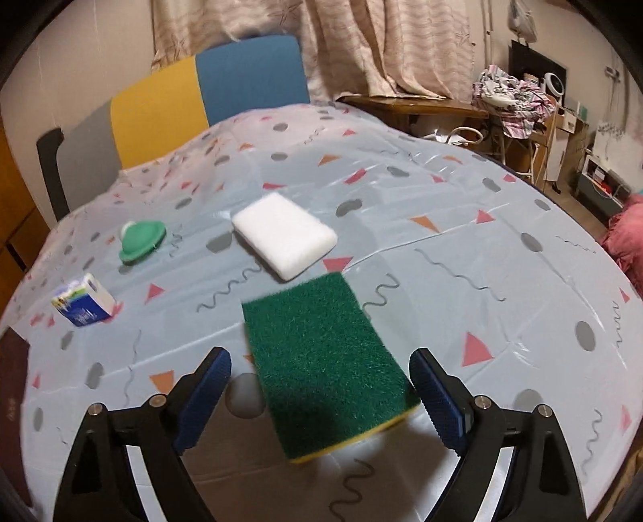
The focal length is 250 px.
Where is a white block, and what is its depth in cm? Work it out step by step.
Location: (284, 234)
Endpoints: (259, 255), (305, 210)
Size in the image = √((305 - 259)² + (255 - 210)²) = 64 px
Physical size ≈ 5.7 cm
Distance from the camera = focal length × physical size / size in the image = 250 × 5.7 / 64 = 22.3 cm
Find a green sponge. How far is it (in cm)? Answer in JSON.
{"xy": [333, 386], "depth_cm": 10.7}
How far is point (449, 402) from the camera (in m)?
0.069
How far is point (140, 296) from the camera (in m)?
0.206
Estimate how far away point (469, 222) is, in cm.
22.2
